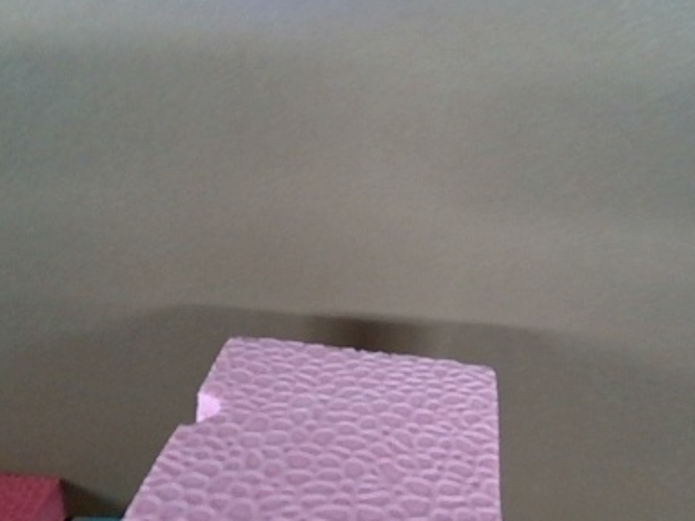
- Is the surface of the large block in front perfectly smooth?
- No, it has a bumpy, pebbled texture.
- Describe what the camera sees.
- A pink or pale purple block with a pebbled texture and a small notch in its left side sits at the bottom of the view. Part of a red object shows in the bottom left corner, with a sliver of something blue-green beside it. The rest of the view is a plain, slightly blurry grey-brown background.
- Point (220, 471) vs point (191, 55), which is nearer the lens? Tell me briefly.
- Looks like point (220, 471).
- depth from camera for point (198, 273)
Tell me briefly.
- Somewhere near 18.9 cm.
- The pale purple block at (332, 516) is how far from point (198, 273)? Tell me briefly.
- Somewhere around 9.7 cm.
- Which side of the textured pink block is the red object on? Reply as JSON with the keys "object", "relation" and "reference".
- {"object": "red object", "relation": "left of", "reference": "textured pink block"}
- The pale purple block at (332, 516) is how far from the camera? Tell me briefly.
- Roughly 10.7 cm from the viewpoint.
